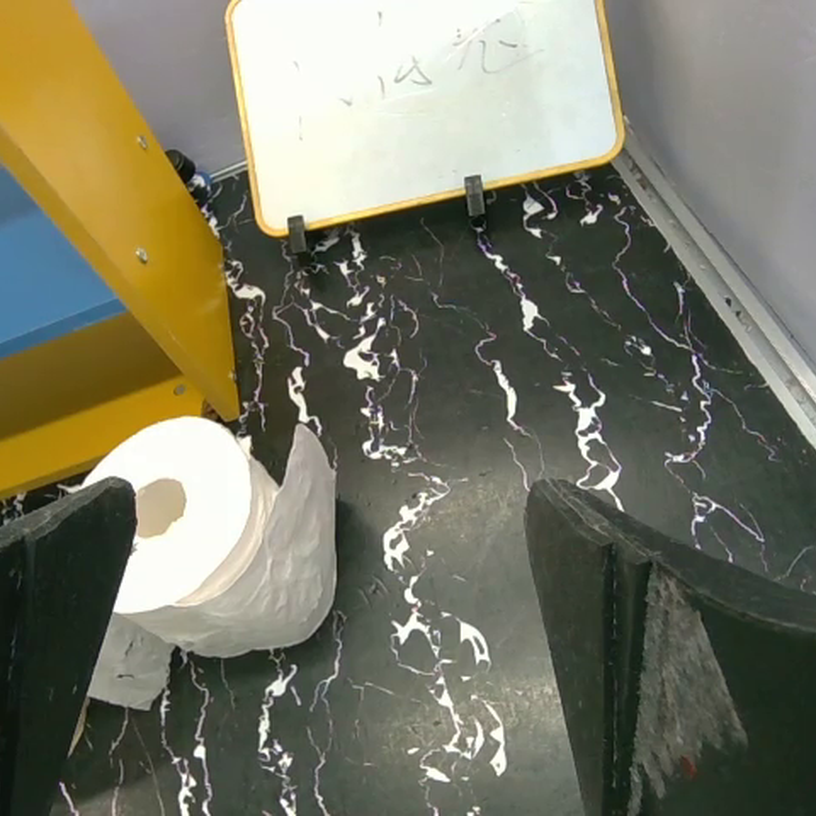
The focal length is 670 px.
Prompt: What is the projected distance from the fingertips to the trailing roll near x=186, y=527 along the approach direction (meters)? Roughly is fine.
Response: ~0.09 m

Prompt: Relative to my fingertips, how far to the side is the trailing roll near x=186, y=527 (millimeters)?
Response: left 82 mm

